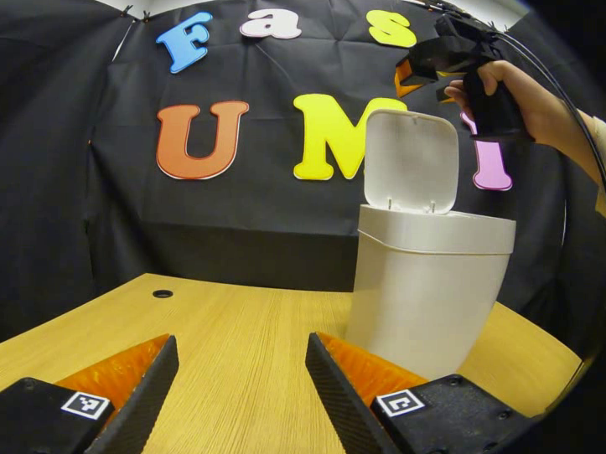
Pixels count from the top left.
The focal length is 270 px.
[request] Tell which is farther away: the bin seen at 424,293 or the worktop seen at 231,327.
[reply] worktop
[request] In this picture, how far from the camera is the lid seen at 411,159 (cm)?
[reply] 42.0
[request] How far is it from the worktop seen at 231,327 over to the lid seen at 411,159 (cm)?
[reply] 47.4
[request] Depth of the point at 75,316 from the viewer (cm)?
[reply] 36.7
